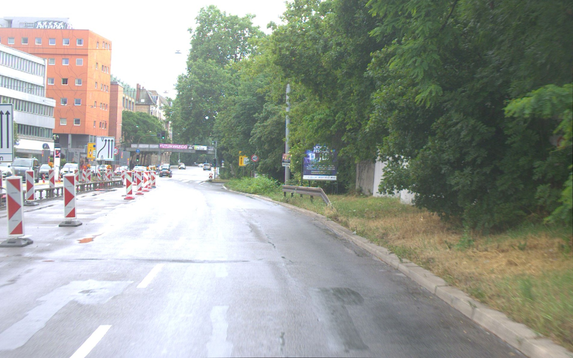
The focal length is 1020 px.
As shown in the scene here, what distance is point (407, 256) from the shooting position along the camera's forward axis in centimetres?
1627

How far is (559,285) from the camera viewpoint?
1066 cm

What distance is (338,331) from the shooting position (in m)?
9.40

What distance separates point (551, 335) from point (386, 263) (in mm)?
7852

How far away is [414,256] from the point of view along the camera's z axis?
1602 centimetres

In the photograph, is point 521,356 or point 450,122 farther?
point 450,122

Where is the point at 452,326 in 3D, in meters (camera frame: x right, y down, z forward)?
(1.67, 1.49, 10.16)

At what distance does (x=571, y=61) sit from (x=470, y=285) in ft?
22.4

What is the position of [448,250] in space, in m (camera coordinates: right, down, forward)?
(2.61, 1.18, 16.28)

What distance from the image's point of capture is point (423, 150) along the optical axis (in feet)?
64.4

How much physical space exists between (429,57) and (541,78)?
107 inches

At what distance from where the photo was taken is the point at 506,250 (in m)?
15.3

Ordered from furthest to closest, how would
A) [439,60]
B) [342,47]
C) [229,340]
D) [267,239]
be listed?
[342,47] → [267,239] → [439,60] → [229,340]

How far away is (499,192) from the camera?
1854 cm

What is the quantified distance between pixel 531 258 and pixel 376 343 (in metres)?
5.40

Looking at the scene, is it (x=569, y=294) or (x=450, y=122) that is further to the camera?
(x=450, y=122)

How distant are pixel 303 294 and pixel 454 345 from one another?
343 cm

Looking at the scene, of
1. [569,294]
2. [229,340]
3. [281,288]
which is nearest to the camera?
[229,340]

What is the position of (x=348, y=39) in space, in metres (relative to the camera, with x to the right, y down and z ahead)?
(1.61, -3.41, 25.90)

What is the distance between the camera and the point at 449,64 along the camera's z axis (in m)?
18.3

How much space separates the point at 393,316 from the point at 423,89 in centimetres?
884

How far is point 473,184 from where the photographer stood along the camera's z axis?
1794cm

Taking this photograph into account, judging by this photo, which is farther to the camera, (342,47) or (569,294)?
(342,47)
